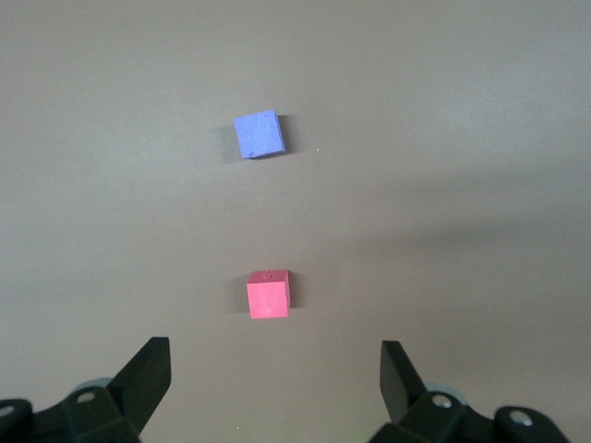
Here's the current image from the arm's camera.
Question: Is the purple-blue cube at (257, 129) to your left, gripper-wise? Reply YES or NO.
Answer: YES

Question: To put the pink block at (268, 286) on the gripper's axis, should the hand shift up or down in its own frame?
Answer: down

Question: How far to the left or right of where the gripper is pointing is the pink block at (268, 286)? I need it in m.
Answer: 0.037 meters left

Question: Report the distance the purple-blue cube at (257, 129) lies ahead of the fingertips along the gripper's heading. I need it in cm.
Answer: approximately 36.7 centimeters

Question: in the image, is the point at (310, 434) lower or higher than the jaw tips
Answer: lower

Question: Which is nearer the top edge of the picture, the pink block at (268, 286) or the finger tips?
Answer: the pink block at (268, 286)

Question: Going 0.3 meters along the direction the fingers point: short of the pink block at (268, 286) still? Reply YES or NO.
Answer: YES

